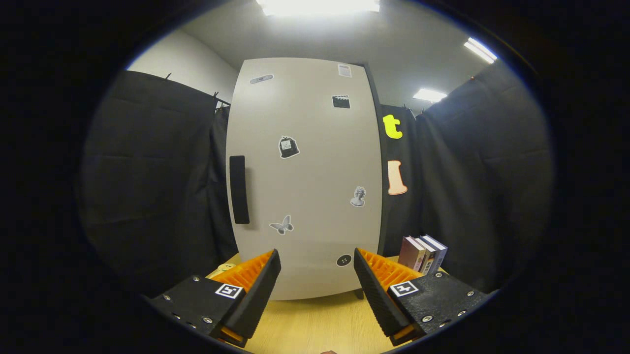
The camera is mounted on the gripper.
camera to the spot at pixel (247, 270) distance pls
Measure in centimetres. About 10.0 centimetres.
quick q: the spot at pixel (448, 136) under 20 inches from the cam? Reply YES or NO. NO.
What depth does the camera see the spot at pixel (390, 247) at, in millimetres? About 1085 millimetres.
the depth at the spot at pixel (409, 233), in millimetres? About 1089 millimetres.
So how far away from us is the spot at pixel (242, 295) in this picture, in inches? About 2.5 inches.
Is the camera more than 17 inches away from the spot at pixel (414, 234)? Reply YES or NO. YES.
